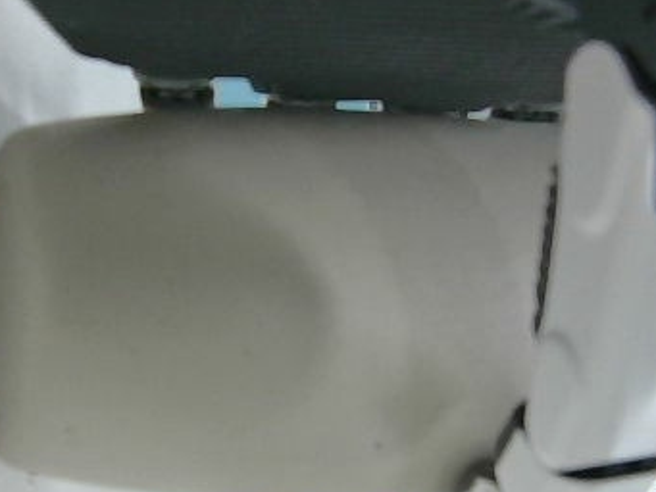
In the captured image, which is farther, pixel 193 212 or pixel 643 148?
pixel 193 212

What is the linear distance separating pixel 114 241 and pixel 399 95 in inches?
1.56

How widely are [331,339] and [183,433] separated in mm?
23

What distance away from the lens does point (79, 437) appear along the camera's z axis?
0.113m

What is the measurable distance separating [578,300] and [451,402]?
2.8 cm

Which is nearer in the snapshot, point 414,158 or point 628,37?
point 628,37

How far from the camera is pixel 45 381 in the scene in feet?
0.363

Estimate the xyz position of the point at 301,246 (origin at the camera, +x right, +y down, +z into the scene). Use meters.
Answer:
(-0.003, 0.000, 0.106)

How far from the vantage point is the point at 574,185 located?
0.082 m

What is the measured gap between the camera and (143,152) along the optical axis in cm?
11.6

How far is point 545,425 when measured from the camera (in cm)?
8.9

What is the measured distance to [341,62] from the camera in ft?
0.332

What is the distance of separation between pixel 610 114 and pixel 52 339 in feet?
0.232

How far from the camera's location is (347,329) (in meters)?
0.103

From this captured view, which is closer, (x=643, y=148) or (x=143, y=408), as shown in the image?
(x=643, y=148)

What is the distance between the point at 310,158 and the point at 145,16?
0.095 ft

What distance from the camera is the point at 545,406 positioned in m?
0.089

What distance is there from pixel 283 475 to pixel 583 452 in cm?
4.0

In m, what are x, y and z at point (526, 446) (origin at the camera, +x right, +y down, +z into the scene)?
(0.021, 0.022, 0.094)

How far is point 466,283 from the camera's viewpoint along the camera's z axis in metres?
0.107

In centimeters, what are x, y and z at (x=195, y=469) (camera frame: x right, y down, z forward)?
(-1.7, 2.9, 11.2)
